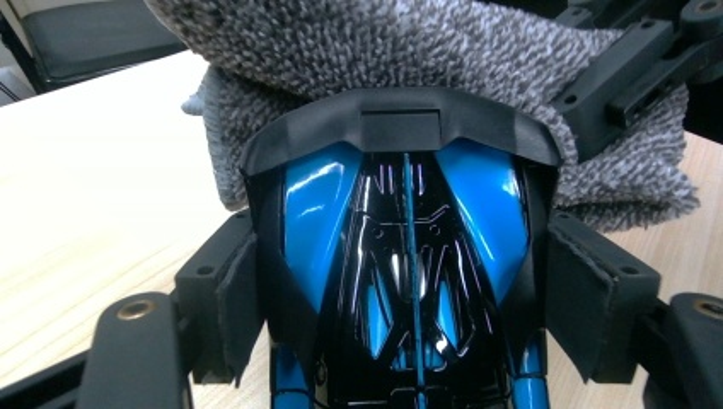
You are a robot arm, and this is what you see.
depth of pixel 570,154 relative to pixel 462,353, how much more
1 in
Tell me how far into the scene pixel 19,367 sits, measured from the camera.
7 in
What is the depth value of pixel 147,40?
35 in
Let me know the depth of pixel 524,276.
3 in
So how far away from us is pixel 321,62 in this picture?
4 in
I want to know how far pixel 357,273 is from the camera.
3 in
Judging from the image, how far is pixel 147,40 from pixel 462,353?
42 in
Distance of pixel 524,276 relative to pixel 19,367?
9 in
